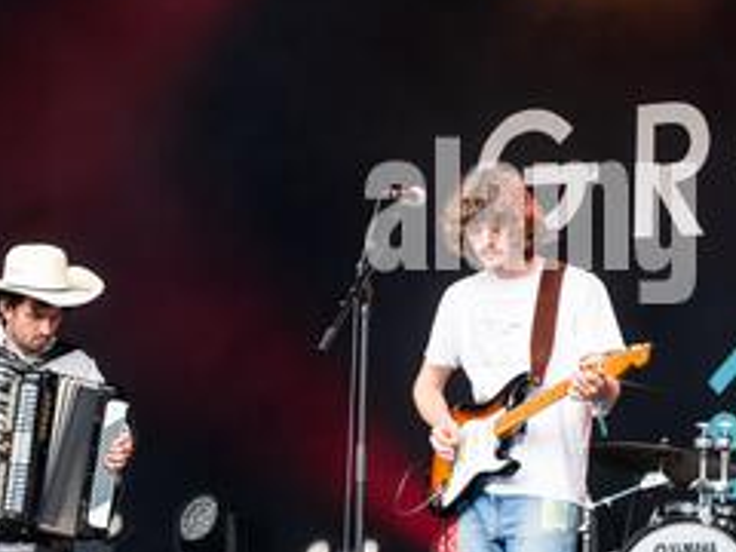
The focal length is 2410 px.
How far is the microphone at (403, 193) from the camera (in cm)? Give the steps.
Opposite edges: (376, 196), (423, 202)
Physical size parallel to the image plane ≈ 16.6 cm
Size in pixels = √((423 - 376)² + (202 - 196)²) = 47 px
Depth = focal length · physical size / size in pixels = 2410 · 16.6 / 47 = 851.2 cm
